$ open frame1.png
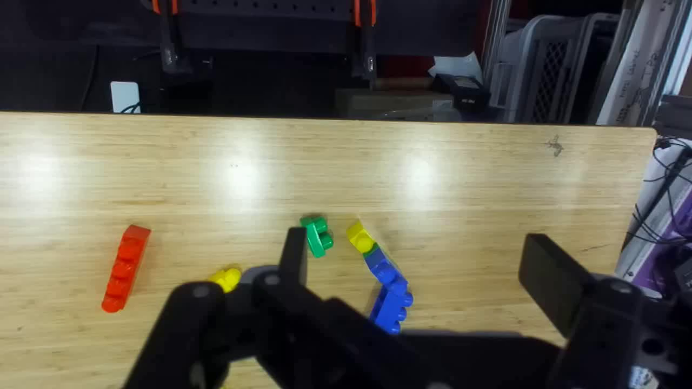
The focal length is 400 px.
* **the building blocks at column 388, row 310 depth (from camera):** 71.3 cm
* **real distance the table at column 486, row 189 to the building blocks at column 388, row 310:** 27.7 cm
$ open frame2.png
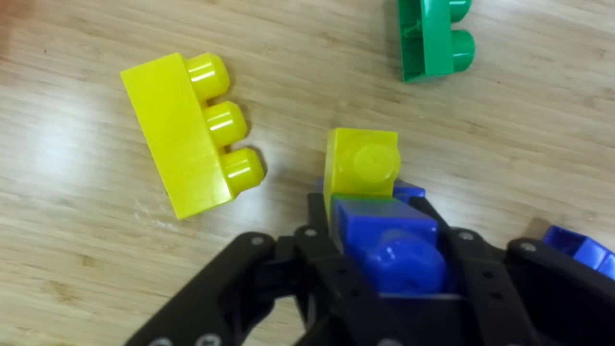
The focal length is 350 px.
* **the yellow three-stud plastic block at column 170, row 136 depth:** 21.4 cm
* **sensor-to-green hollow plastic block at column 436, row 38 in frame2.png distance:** 21.1 cm
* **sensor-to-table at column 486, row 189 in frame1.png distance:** 70.2 cm
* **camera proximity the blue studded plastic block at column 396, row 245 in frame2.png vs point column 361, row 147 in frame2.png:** The blue studded plastic block at column 396, row 245 in frame2.png
